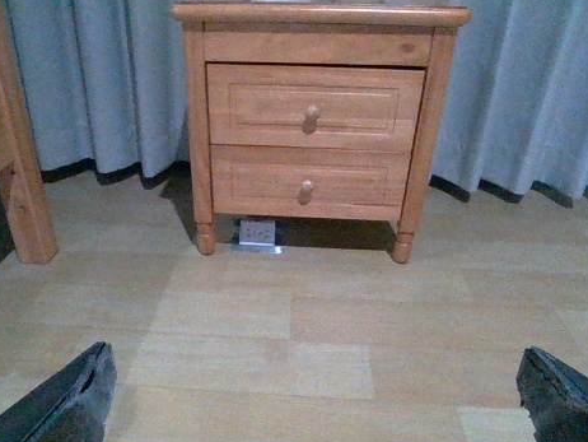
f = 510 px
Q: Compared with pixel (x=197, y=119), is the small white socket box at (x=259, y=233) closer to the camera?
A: nope
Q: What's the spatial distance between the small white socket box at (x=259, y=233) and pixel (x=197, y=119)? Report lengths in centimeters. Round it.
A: ~31 centimeters
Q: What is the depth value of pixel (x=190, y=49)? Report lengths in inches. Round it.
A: ~34 inches
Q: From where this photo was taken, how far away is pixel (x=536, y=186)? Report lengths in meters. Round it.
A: ~1.44 meters
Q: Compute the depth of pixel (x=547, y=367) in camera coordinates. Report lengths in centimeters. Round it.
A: ~9 centimeters
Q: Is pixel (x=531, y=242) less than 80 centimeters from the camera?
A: nope
